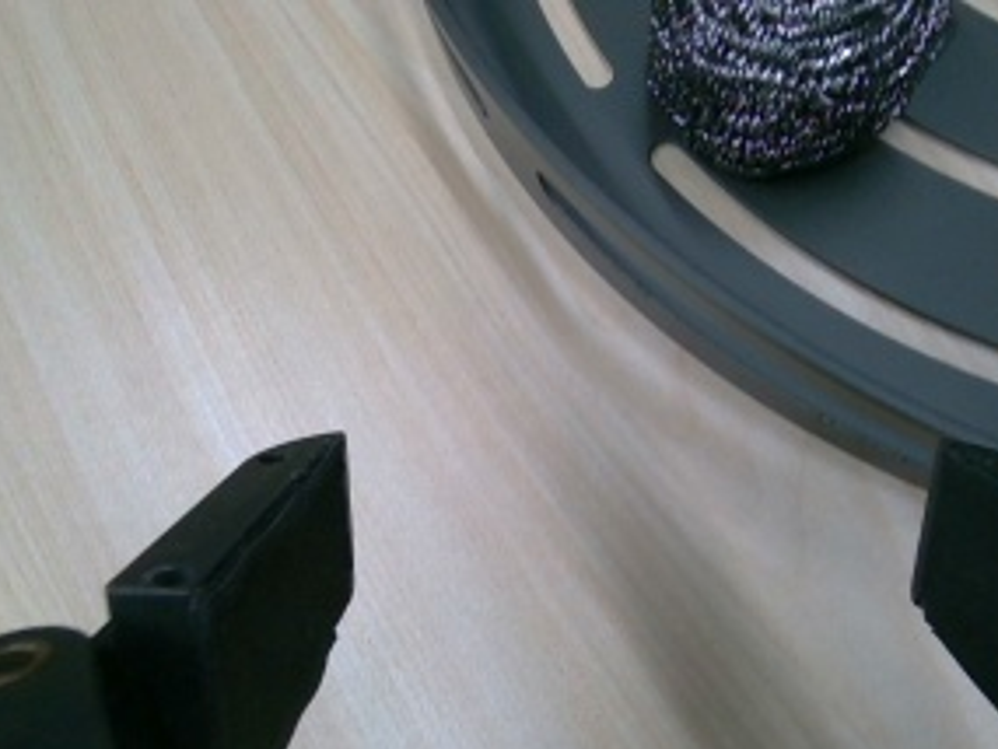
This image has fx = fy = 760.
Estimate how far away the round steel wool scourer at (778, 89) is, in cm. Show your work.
Actual span: about 5.4 cm
Edge pixels: (649, 89), (912, 89)
Span in pixels = 912 - 649 = 263 px
Distance = focal length * actual span / span in pixels = 760 * 5.4 / 263 = 15.6 cm
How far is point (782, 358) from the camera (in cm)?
13.8
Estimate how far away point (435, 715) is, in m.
0.163
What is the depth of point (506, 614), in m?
0.165
